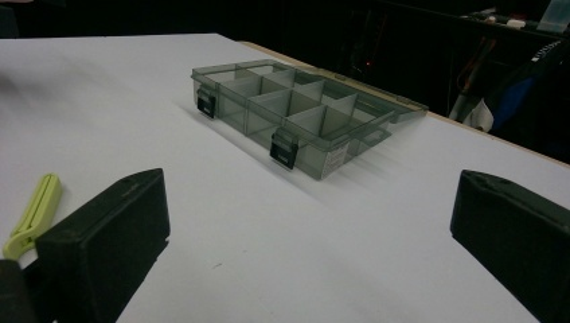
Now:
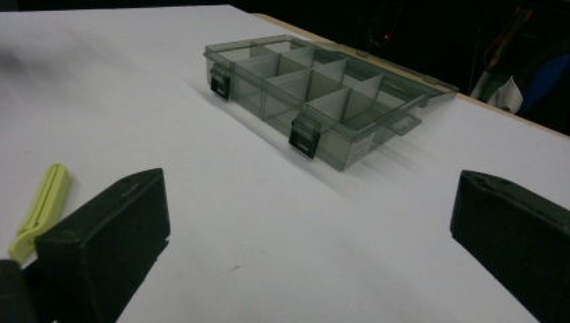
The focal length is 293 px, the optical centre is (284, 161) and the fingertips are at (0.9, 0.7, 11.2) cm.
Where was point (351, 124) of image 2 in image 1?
[327, 137]
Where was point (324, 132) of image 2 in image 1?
[304, 146]
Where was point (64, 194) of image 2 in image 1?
[56, 201]
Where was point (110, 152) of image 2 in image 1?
[101, 165]
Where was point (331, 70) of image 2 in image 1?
[309, 90]
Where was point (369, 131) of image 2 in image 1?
[342, 142]
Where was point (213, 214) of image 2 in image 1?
[197, 219]
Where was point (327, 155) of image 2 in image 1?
[305, 166]
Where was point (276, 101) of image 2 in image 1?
[258, 118]
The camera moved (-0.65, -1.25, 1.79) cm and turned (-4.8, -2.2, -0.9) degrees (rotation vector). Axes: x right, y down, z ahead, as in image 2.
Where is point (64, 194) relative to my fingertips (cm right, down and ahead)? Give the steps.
Match in image 1: (56, 201)
Lens distortion: small
Without the rotation = (56, 201) rotated by (4.8, 2.2, 0.9) degrees = (75, 172)
Parallax in y = 172 - 194 = -22 px
Pixels from centre = 172 - 161 = 11 px
Depth = (focal length * move down - pixels from centre * move ahead) / parallax = (293 * (-1.25) - 11 * 1.79) / (-22) = (-366.25 - 19.69) / (-22) = -385.94 / (-22) = 17.5 cm
Right of the camera ~ -13.3 cm
Down from the camera ~ 2.0 cm
From the fingertips = (right, down, depth) - fingertips = (-13.3, 2.0, 17.5) - (0.9, 0.7, 11.2) = (-14.2, 1.3, 6.3) cm
Is that point where the fingertips would close? no
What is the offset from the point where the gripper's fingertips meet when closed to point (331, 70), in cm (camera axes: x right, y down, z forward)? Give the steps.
Match in image 1: (309, 90)
Lens distortion: small
Without the rotation = (309, 90) rotated by (4.8, 2.2, 0.9) degrees = (322, 64)
Parallax in x = 322 - 331 = -9 px, too small to triangulate
Depth by eye ~ 32.2 cm
Right of the camera = (x - centre x) * depth / focal length = (331 - 284) * 32.2 / 293 = 5.2 cm
Down from the camera = (y - centre y) * depth / focal length = (70 - 161) * 32.2 / 293 = -10.0 cm
From the fingertips = (right, down, depth) - fingertips = (5.2, -10.0, 32.2) - (0.9, 0.7, 11.2) = (4.3, -10.7, 21.0) cm
Is that point where the fingertips would close? no
